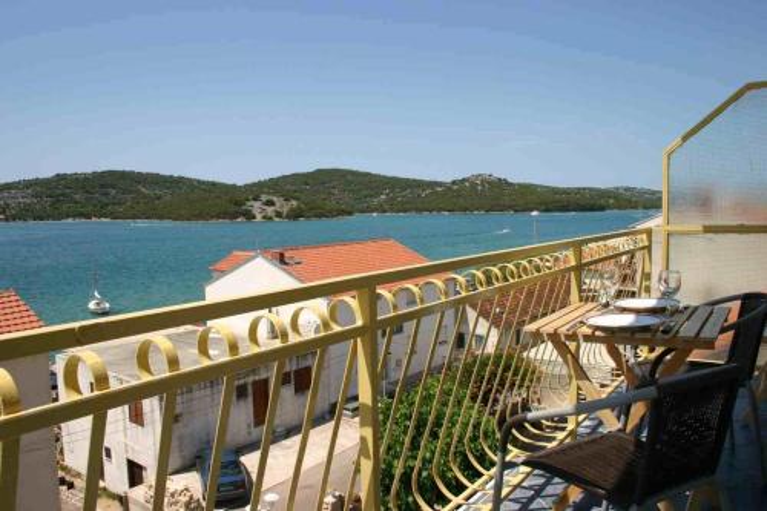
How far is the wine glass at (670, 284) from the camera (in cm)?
354.3
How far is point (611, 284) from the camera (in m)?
3.553
